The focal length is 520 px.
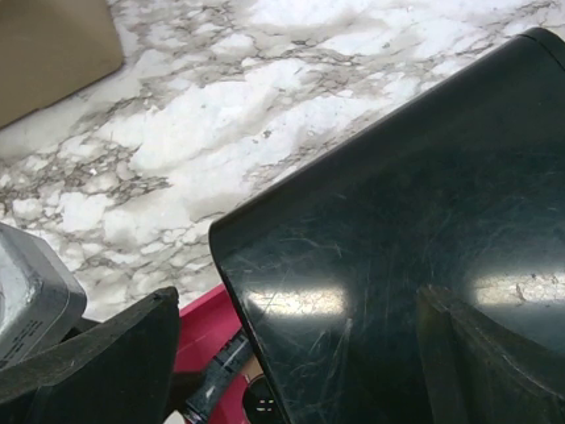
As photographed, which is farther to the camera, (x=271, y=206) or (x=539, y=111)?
(x=271, y=206)

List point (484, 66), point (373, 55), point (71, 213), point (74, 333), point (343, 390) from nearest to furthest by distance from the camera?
point (74, 333)
point (343, 390)
point (484, 66)
point (373, 55)
point (71, 213)

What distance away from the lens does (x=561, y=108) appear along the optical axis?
0.212 m

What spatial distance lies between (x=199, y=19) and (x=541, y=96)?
1.309 ft

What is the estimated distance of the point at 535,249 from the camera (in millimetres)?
202

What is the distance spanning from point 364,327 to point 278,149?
27.2cm

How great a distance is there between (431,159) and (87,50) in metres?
0.392

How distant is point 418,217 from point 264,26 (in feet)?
1.129

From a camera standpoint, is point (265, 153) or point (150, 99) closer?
point (265, 153)

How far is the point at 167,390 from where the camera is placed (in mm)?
139

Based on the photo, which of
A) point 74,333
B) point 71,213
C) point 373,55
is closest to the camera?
point 74,333

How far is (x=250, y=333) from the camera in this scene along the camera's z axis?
0.774ft

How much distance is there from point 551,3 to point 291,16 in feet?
0.750

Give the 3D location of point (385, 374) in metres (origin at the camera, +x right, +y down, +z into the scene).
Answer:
(0.043, 0.068, 0.210)

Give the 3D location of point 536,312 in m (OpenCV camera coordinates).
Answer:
(0.101, 0.040, 0.196)

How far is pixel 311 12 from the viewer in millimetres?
491

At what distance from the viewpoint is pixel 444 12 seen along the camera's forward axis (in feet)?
1.462

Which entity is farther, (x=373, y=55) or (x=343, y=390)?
(x=373, y=55)

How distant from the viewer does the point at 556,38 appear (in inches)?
8.83

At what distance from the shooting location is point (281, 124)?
18.57 inches

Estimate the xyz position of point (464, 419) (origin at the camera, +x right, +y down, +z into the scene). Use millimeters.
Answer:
(37, 42, 101)

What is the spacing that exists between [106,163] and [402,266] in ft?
1.274

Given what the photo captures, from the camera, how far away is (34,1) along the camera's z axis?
1.418ft
